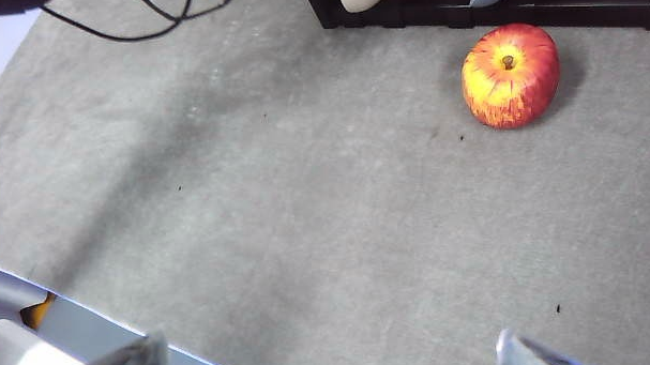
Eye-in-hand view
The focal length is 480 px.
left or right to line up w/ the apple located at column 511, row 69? Right.
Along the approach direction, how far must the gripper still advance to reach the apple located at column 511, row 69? Approximately 26.2cm.
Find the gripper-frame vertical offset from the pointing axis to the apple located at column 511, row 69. Up by 6.8cm.
